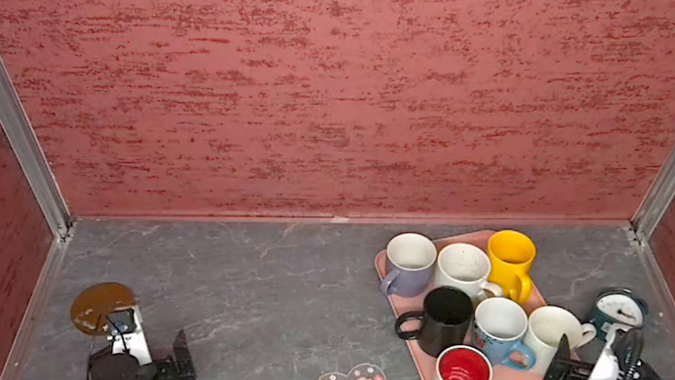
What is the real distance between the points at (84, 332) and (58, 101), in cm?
40.4
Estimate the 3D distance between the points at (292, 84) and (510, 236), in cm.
46.6
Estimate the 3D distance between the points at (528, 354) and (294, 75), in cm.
58.6
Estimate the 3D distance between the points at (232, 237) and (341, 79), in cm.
38.7
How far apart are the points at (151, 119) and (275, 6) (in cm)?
31.3
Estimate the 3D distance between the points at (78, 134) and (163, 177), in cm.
16.7
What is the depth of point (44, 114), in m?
1.086
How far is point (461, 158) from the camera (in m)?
1.139
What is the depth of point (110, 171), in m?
1.189
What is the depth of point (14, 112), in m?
1.058
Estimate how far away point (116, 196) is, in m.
1.231
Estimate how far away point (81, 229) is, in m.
1.235
